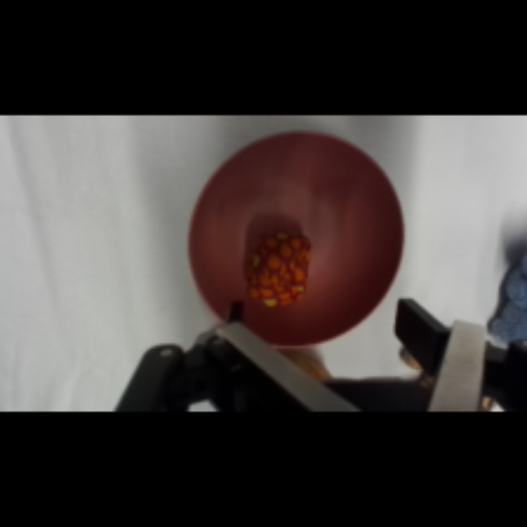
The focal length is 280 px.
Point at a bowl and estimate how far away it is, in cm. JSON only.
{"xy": [321, 187], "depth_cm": 26.1}
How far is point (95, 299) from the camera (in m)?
0.275
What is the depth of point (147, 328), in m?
0.286
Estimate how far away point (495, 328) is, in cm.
31.3
